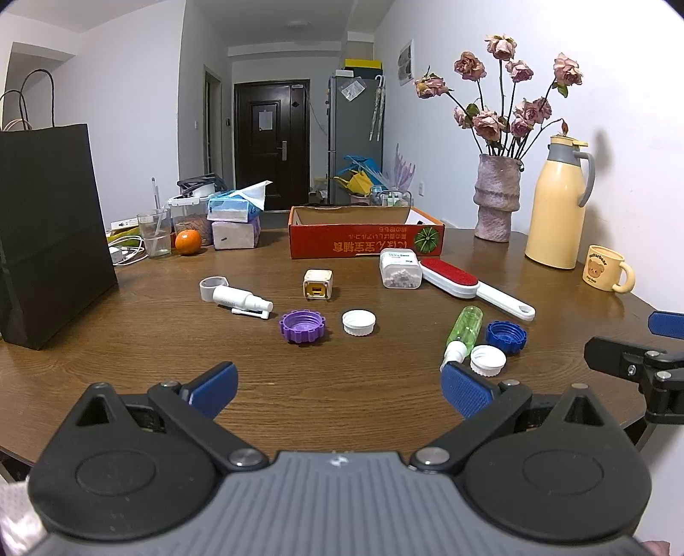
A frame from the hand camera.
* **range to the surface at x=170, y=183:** 258.3 cm.
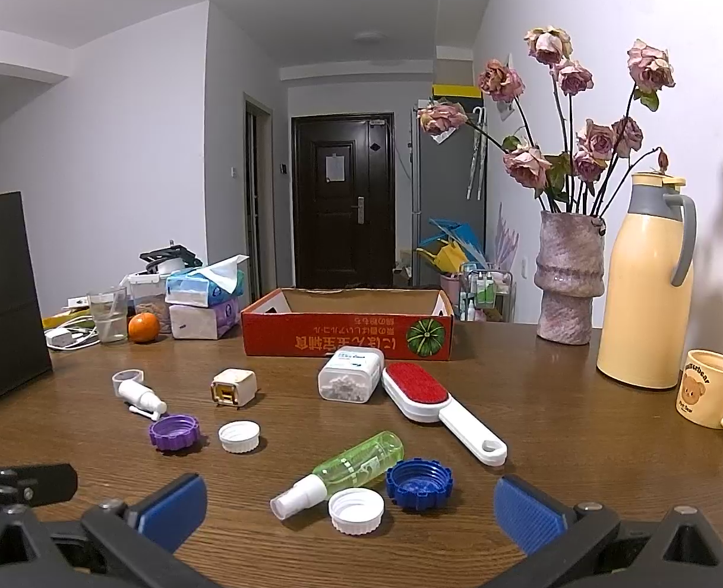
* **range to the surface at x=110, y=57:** 283.0 cm.
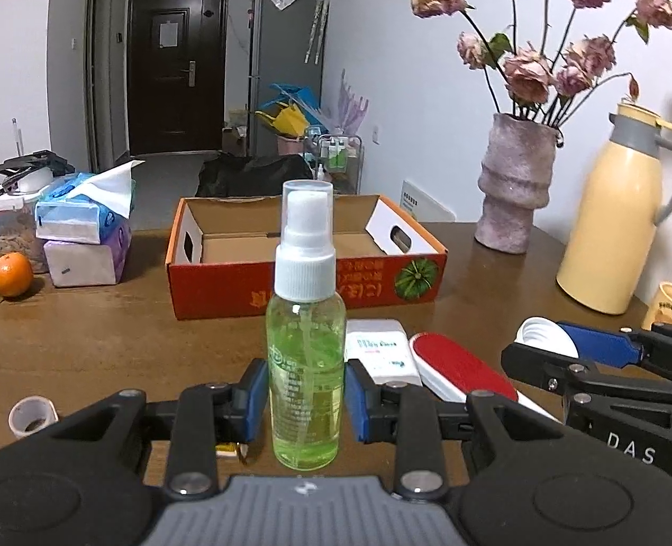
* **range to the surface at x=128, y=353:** 36.4 cm.
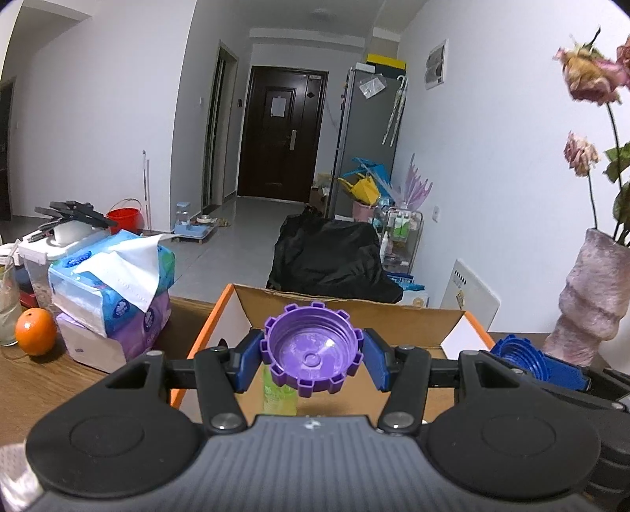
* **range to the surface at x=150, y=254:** 27.5 cm.
